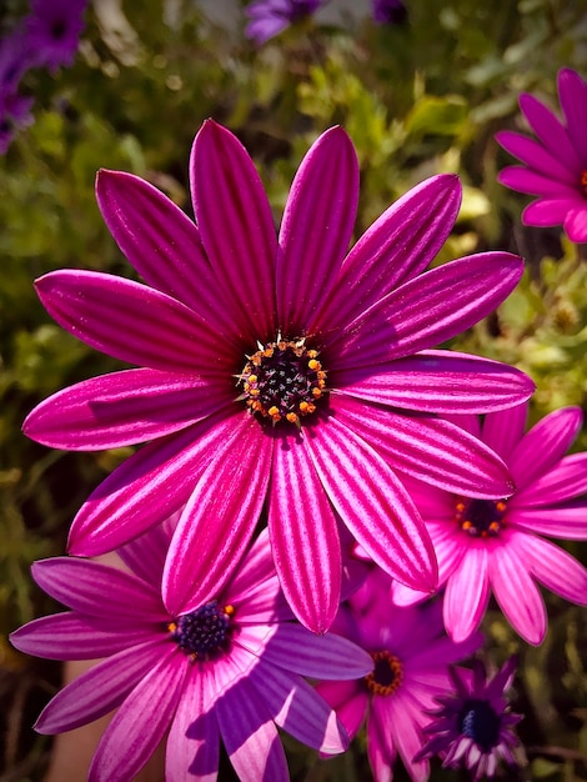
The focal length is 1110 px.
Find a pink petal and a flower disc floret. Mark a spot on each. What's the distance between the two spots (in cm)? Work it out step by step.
Pink petal: pixel (235, 227), depth ≈ 13.3 cm
Flower disc floret: pixel (282, 381), depth ≈ 14.4 cm
Difference across the image ≈ 1.9 cm
Depth difference = 14.4 - 13.3 = 1.1 cm
Total distance = √(difference across the image² + depth difference²) = √(1.9² + 1.1²) = 2.2 cm
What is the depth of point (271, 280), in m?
0.140
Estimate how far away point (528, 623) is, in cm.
14.1
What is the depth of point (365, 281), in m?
0.137
